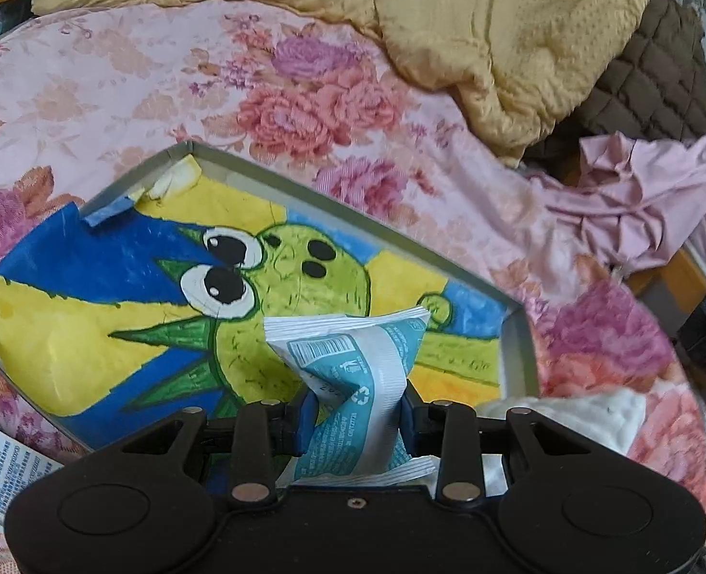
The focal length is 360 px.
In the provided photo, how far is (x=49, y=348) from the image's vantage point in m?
0.15

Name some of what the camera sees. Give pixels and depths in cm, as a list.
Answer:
- blue-and-white packet (353, 356): 13.1 cm

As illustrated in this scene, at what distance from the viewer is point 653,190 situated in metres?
0.36

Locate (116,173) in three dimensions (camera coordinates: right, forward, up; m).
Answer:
(-0.205, 0.253, 0.101)

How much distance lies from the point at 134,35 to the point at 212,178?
0.34 metres

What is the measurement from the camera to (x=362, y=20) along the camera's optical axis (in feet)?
1.67

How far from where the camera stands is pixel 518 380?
27.2cm

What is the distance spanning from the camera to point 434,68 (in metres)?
0.49

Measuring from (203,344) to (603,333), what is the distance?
35.0 centimetres

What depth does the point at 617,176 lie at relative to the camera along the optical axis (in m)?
0.42

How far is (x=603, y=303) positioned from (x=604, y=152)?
1.174 ft

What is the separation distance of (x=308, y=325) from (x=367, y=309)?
140 mm

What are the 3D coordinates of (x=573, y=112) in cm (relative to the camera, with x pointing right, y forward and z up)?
(41.4, 52.9, 33.6)

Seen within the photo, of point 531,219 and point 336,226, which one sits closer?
point 336,226

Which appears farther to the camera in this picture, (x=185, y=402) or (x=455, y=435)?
(x=185, y=402)

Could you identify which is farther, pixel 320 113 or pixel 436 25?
pixel 436 25

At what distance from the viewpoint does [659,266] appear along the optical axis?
0.38 meters

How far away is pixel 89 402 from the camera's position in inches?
5.82
